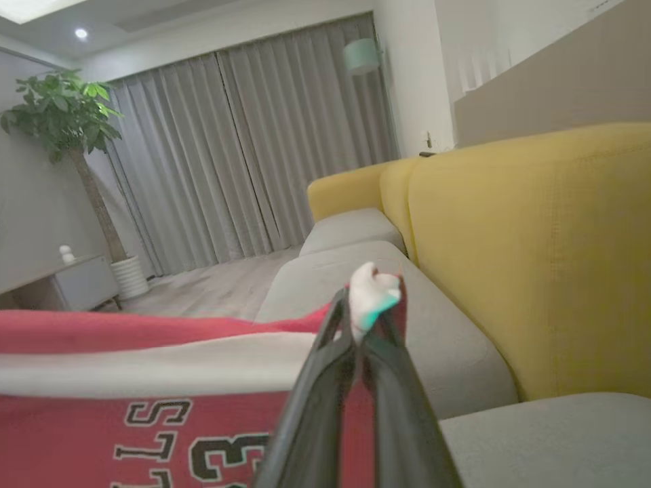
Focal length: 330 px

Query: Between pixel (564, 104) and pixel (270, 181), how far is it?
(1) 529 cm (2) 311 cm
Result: (2) 311 cm
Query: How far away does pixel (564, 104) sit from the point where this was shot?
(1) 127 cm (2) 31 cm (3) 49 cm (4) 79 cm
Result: (4) 79 cm
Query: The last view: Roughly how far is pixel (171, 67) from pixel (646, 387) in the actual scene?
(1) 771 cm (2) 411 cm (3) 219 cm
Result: (2) 411 cm
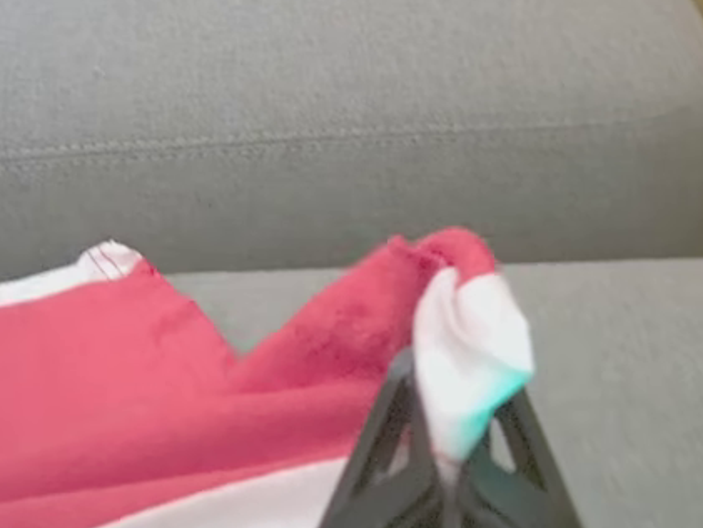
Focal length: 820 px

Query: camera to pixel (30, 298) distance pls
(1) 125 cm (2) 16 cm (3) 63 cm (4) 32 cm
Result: (4) 32 cm
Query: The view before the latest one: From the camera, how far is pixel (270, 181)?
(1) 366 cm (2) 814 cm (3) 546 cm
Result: (1) 366 cm
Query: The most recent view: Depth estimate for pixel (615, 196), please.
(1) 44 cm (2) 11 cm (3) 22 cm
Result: (1) 44 cm
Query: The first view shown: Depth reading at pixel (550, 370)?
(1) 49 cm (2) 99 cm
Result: (1) 49 cm
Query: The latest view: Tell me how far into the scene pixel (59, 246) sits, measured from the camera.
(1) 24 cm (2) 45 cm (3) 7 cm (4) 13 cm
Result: (2) 45 cm
